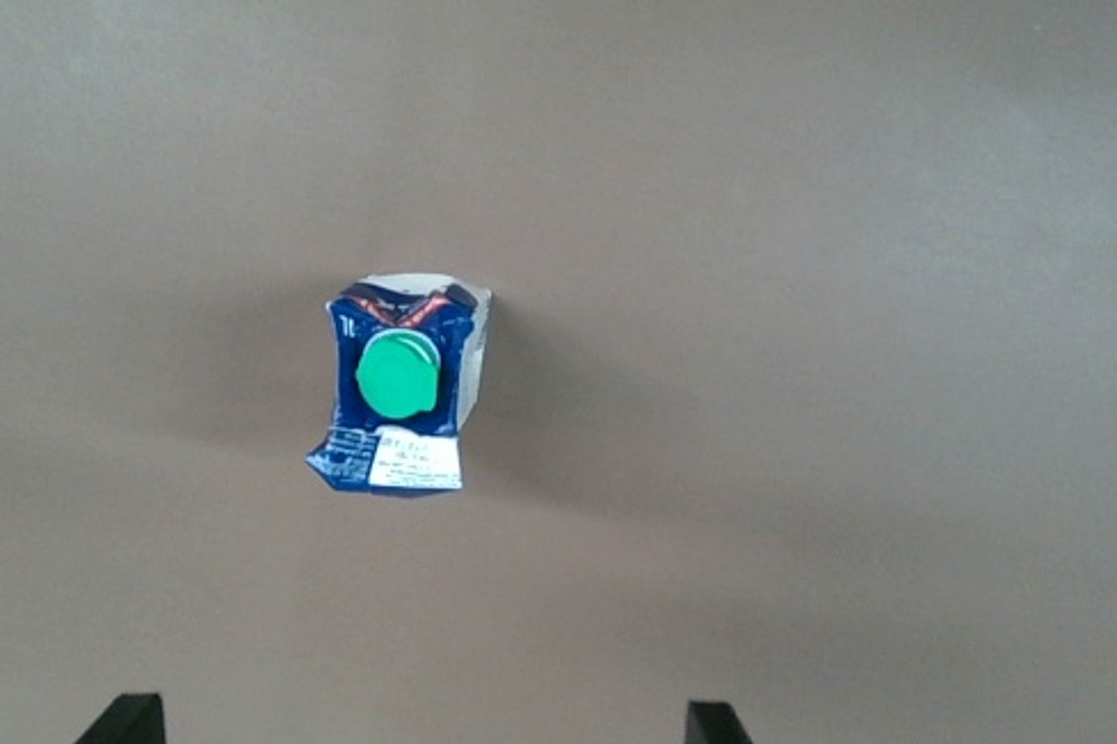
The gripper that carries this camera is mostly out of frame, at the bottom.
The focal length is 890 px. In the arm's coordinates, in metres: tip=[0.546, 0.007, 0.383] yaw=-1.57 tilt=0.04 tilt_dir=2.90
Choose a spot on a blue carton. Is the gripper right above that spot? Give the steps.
Blue carton: at (407, 329)
Where the gripper would land: (465, 475)
Error right in the image ≈ -0.022 m
Error up in the image ≈ 0.058 m
Image right, in the arm's axes = (cos(yaw), sin(yaw)) = (cos(-1.57), sin(-1.57)) = (0.001, -1.000)
Image up, in the arm's axes = (-sin(yaw), cos(yaw)) = (1.000, 0.001)
Move = error right × image right + error up × image up = -0.022 × (0.001, -1.000) + 0.058 × (1.000, 0.001) = (0.058, 0.022) m
Target = tip + move = (0.546, 0.007) + (0.058, 0.022) = (0.604, 0.029) m
Length of the move = √(0.058² + 0.022²) = 0.062 m
Lined up (within 0.02 m)? 0.062 ≥ 0.02, so no
